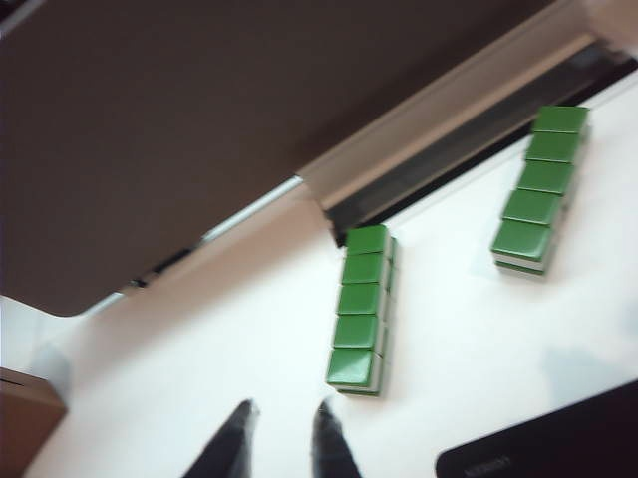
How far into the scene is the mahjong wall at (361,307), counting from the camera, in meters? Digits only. 0.434
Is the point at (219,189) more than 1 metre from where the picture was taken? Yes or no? No.
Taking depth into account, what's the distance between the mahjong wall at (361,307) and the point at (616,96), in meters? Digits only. 0.342
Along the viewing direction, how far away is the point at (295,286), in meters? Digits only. 0.544
